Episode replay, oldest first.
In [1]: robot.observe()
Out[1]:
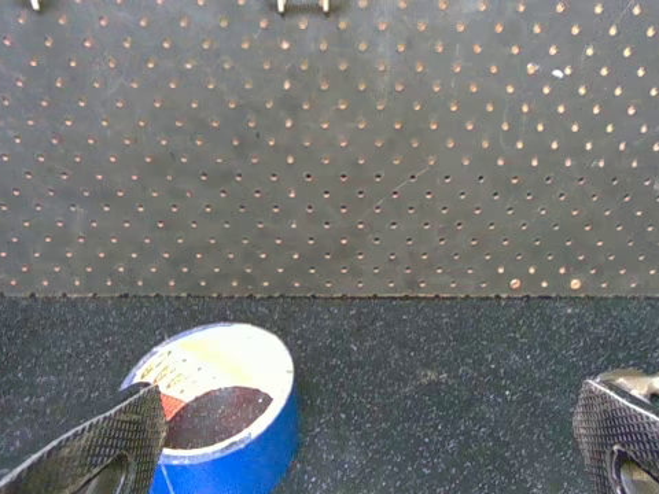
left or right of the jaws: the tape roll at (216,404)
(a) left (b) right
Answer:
(a)
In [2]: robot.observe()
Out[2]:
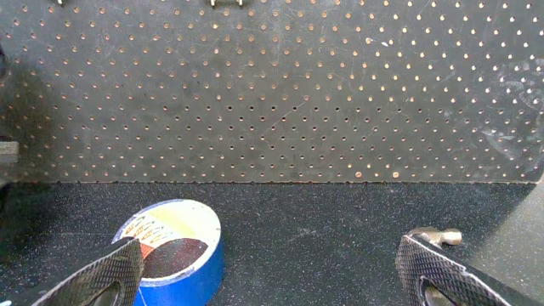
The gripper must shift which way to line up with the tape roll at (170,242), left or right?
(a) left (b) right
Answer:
(a)
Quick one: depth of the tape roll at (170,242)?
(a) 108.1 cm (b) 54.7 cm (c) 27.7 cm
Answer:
(c)
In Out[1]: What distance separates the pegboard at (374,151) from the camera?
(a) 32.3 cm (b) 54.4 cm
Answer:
(a)
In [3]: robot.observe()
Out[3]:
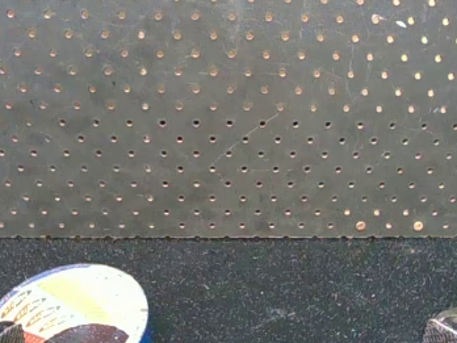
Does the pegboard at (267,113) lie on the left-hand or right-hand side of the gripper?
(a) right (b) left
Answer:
(a)
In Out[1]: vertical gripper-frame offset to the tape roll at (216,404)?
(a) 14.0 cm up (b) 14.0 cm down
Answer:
(b)
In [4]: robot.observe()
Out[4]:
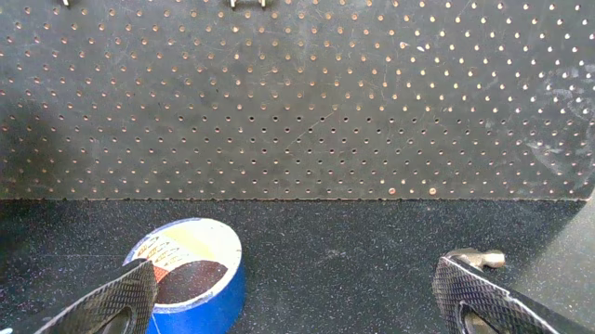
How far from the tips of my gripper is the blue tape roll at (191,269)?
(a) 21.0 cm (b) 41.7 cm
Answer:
(a)
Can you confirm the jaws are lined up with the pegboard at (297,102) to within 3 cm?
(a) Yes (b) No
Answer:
(a)
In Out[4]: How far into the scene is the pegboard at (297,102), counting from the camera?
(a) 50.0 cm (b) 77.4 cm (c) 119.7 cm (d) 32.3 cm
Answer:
(d)
